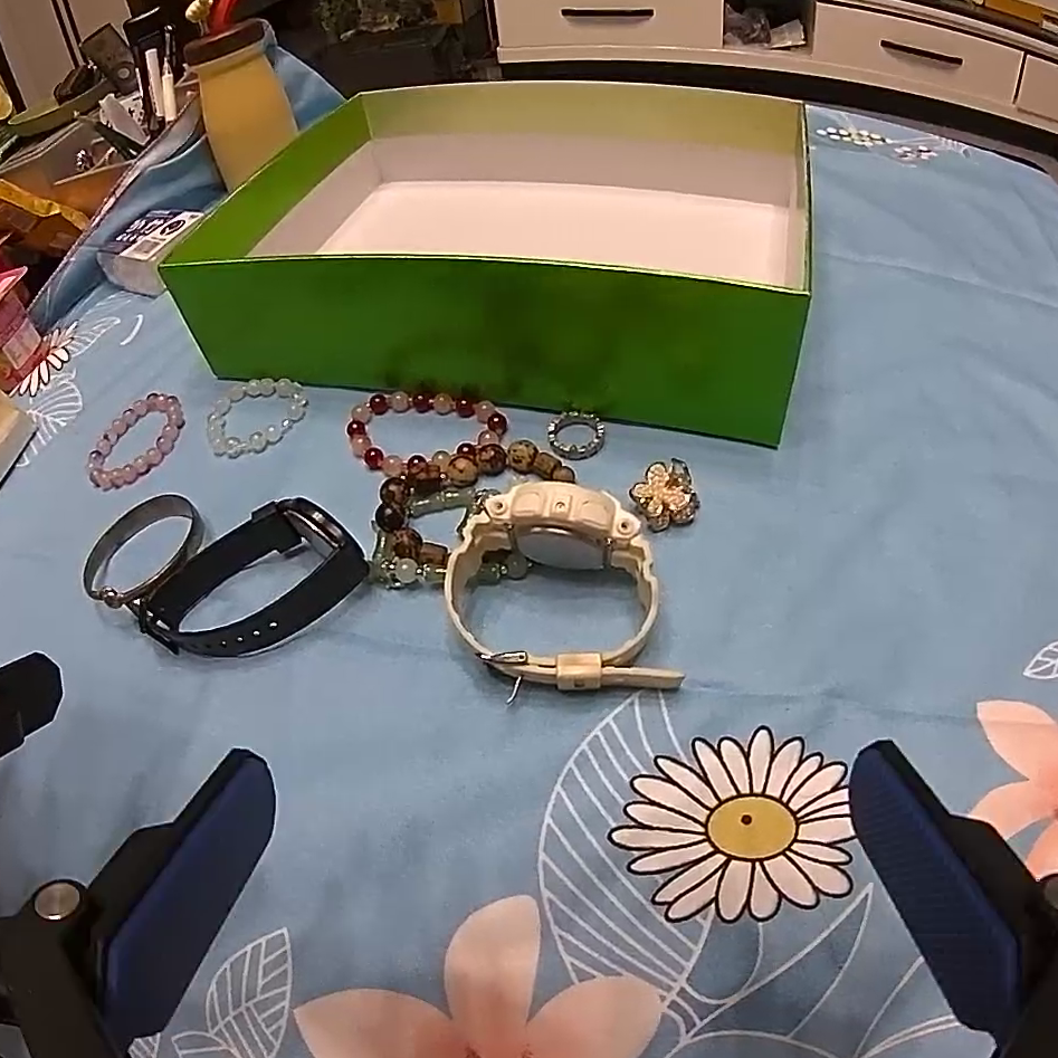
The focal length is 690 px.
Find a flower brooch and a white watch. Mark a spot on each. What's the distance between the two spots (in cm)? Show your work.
Flower brooch: pixel (665, 496), depth ≈ 23.4 cm
White watch: pixel (565, 526), depth ≈ 20.2 cm
Difference in the image plane ≈ 3.6 cm
Depth difference = 23.4 − 20.2 = 3.2 cm
Distance = √(difference in the image plane² + depth difference²) = √(3.6² + 3.2²) = 4.8 cm
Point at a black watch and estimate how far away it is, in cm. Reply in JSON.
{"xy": [280, 526], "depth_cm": 23.0}
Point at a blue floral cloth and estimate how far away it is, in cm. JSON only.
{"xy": [560, 984], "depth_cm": 16.0}
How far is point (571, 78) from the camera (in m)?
1.571
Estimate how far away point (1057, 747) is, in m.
0.181
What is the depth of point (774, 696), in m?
0.203
